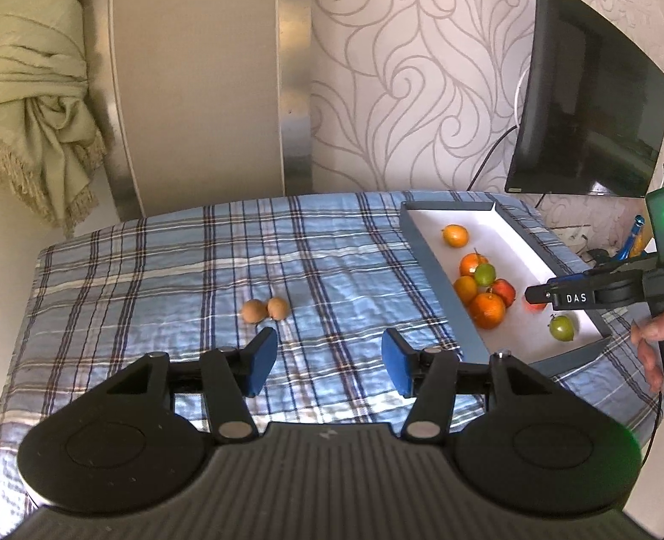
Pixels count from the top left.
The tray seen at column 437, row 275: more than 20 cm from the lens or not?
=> Yes.
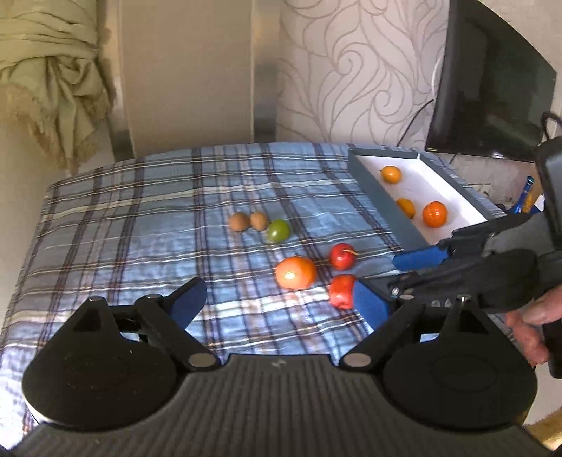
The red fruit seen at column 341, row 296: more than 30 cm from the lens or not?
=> No.
